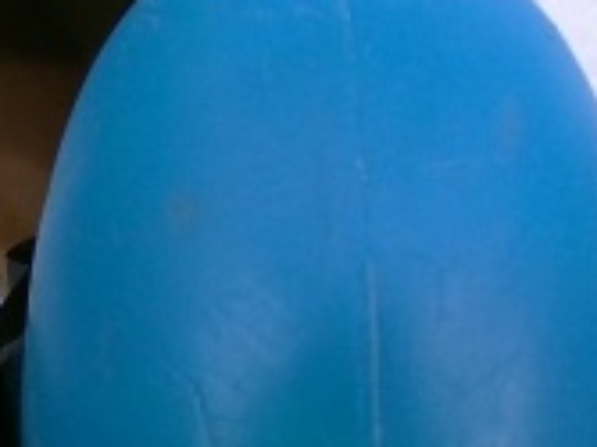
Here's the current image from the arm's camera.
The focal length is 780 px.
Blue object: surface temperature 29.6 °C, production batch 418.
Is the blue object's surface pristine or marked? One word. Marked
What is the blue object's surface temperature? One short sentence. The blue object's surface temperature is 29.6 °C.
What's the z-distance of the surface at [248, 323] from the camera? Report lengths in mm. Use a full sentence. From the look of it, the surface at [248, 323] is 66 millimeters from the camera.
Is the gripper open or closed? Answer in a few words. Can't tell from this view
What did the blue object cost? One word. Unknown
